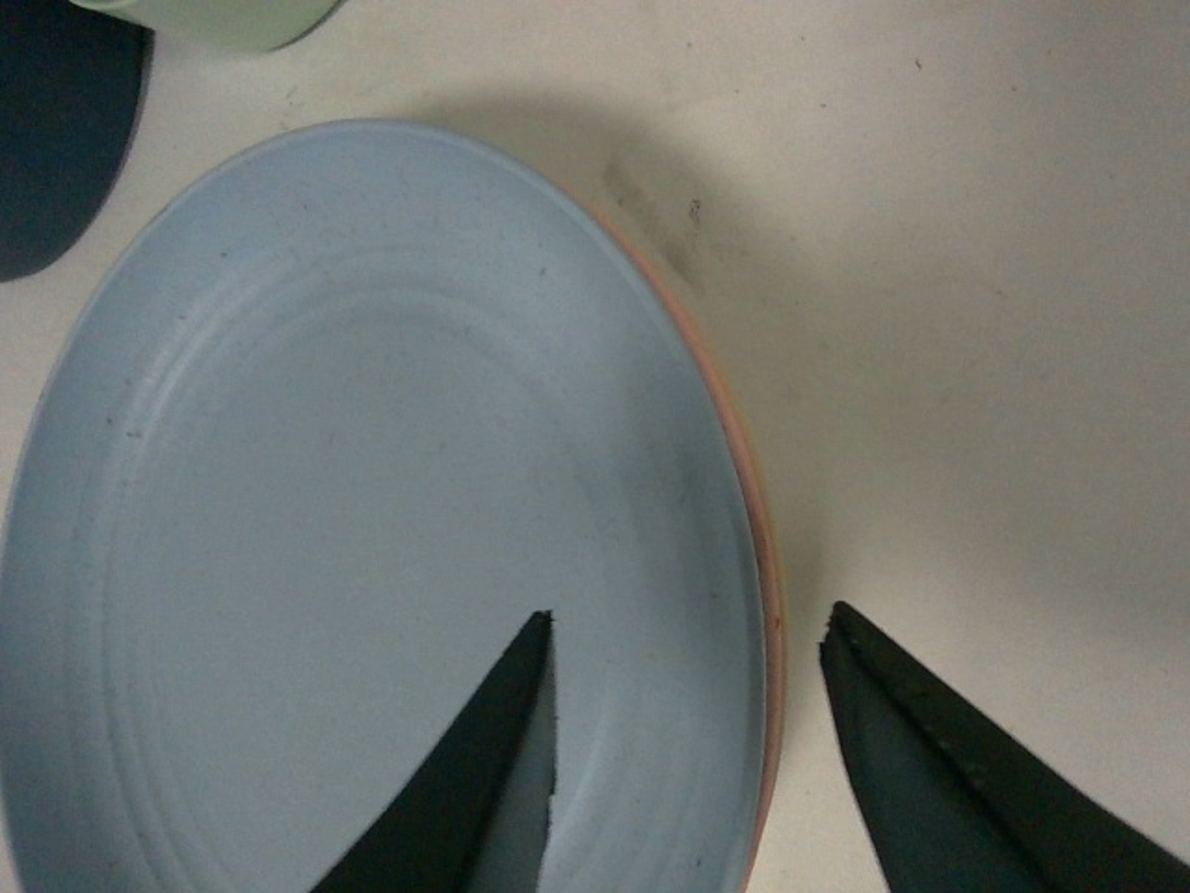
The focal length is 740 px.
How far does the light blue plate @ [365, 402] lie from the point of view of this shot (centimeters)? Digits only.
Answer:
19
